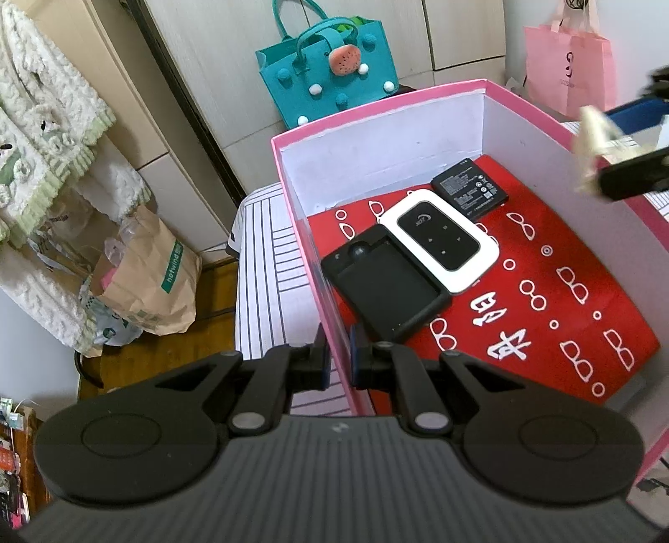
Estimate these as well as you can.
Say which is more distant from the camera: point (265, 391) or point (182, 128).
=> point (182, 128)
distance camera point (558, 43)
(in millimetres) No need to be exact. Leave out the unit.
=> 540
How far does the camera sit from point (207, 197)? (in millimetres) No need to be exact. Leave out the unit.
=> 1063
Determine whether point (468, 280) or point (254, 119) is closer to the camera.
=> point (468, 280)
How far are point (207, 197) and point (347, 122) from each other? (in millimetres) No need to be exact. Leave out the unit.
=> 965
From where this photo was taken, how far away is point (347, 122)? (in millimetres) No need to be exact. Leave out the unit.
=> 237
Taking depth into account, what's the distance between point (182, 128) and point (265, 391)? (in millimetres) No need to be exact. Leave out the unit.
=> 1106
